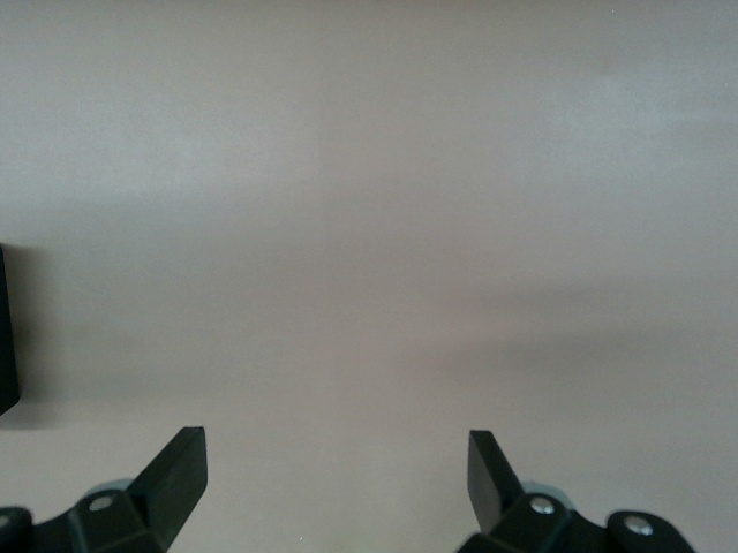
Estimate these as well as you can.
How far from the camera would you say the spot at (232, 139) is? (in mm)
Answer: About 560 millimeters.
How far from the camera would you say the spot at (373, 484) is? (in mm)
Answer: About 638 millimeters.
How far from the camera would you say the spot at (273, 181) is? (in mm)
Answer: About 569 millimeters.
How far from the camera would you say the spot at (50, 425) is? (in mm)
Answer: About 619 millimeters.
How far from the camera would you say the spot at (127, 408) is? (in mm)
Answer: About 616 millimeters.
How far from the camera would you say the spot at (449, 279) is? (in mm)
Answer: About 591 millimeters.
